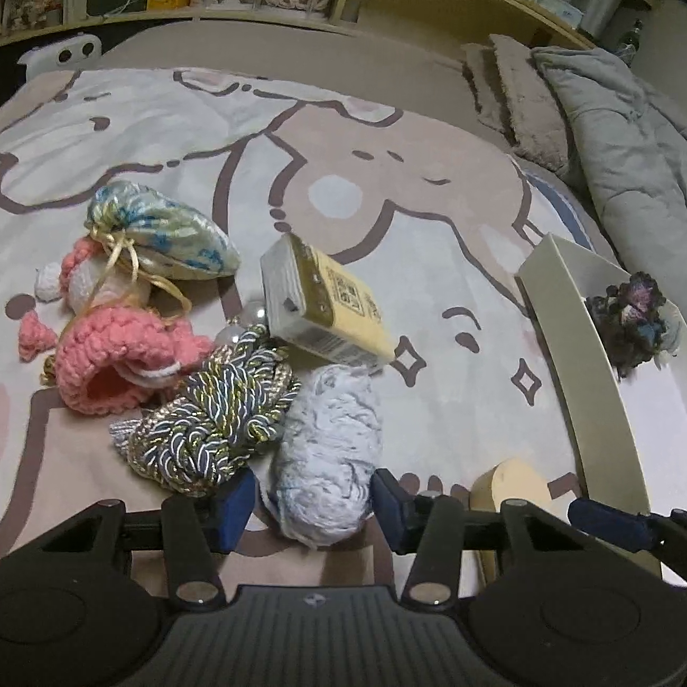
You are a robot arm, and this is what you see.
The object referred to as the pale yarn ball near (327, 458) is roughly 7 cm long.
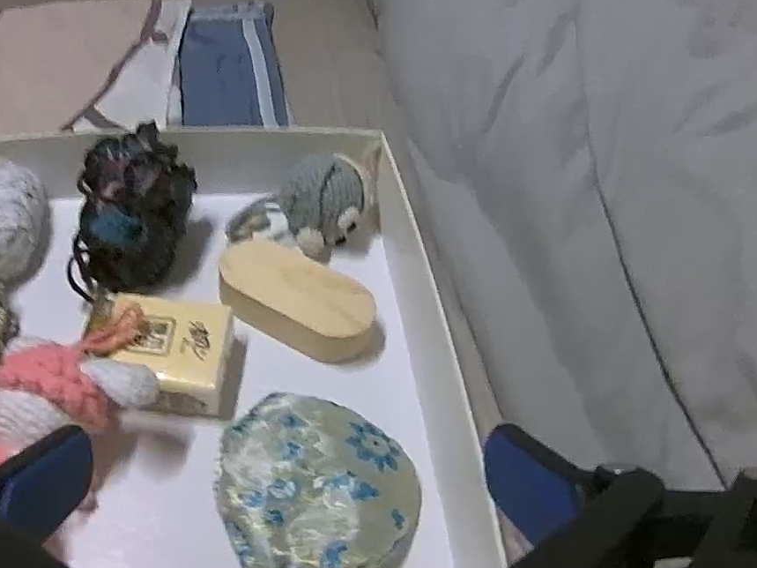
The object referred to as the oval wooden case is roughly 9 cm long.
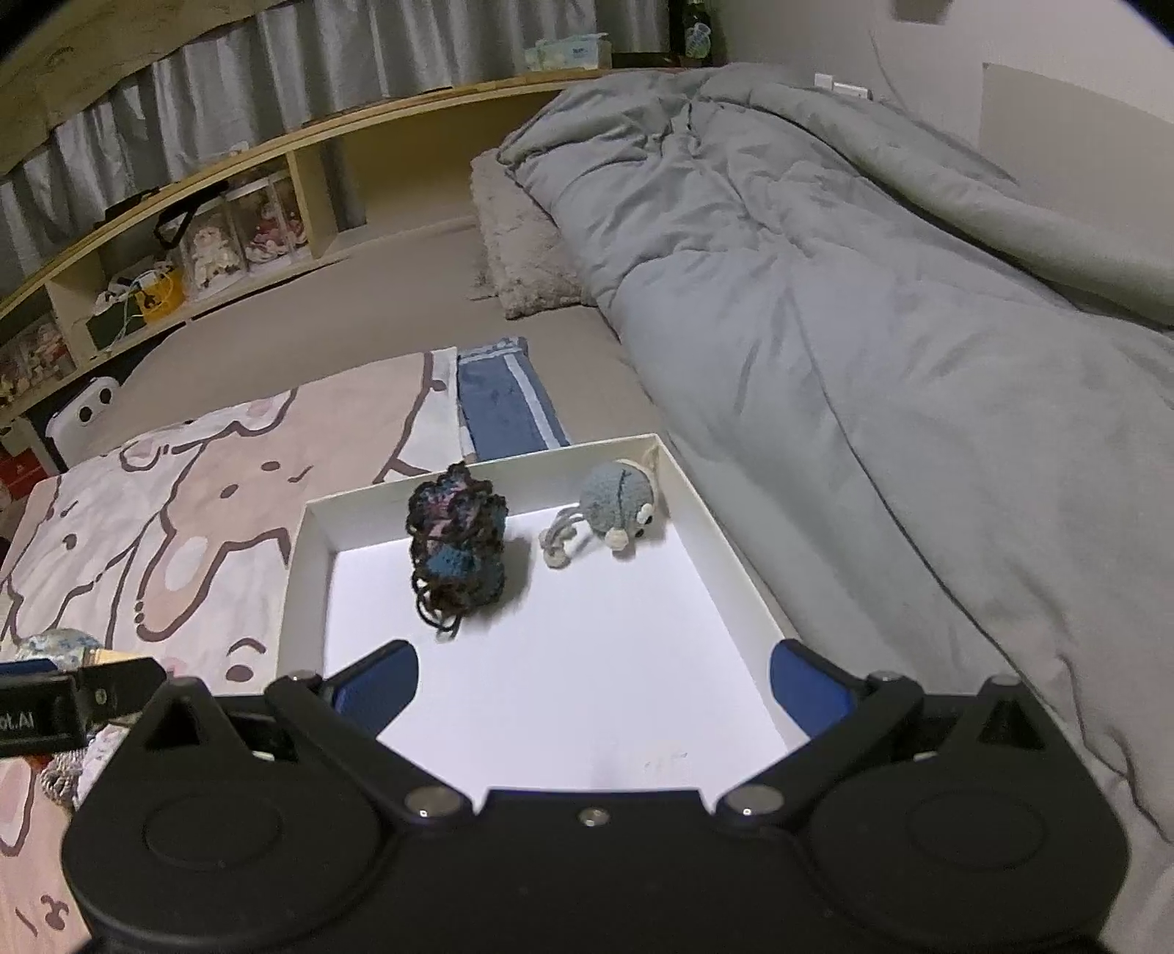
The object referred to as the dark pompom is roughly 11 cm long.
